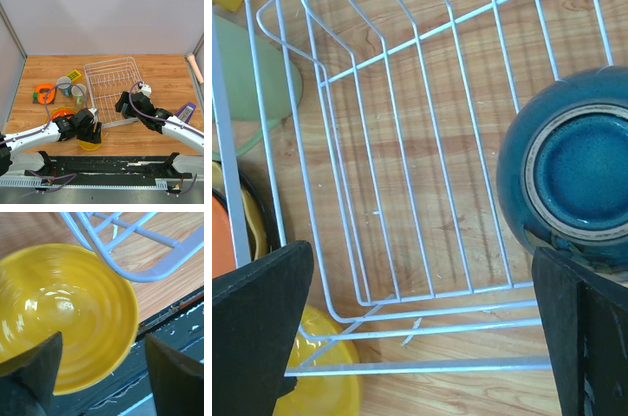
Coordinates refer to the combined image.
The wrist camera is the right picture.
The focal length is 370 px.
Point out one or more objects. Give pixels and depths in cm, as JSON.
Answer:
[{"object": "dark bowl", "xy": [612, 169], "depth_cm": 15.8}]

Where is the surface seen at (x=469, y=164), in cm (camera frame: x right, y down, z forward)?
(3.9, -3.4, 28.8)

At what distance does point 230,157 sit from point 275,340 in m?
0.172

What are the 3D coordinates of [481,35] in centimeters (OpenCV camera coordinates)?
(4.8, -13.3, 28.1)

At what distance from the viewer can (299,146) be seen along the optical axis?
0.965ft

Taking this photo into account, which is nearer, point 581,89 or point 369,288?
point 581,89

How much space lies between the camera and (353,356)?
11.82 inches

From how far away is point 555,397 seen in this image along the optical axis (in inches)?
10.18

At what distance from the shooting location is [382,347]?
0.328 meters

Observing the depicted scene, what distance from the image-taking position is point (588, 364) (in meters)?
0.091

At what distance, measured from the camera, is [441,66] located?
0.298m

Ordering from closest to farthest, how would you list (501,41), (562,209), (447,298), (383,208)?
(562,209) < (501,41) < (447,298) < (383,208)

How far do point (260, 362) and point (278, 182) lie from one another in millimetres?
305

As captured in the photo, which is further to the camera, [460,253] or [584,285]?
[460,253]

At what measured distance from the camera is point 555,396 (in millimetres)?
259

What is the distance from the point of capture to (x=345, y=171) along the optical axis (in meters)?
0.346

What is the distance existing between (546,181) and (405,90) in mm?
181

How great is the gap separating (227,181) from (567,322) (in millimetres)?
223
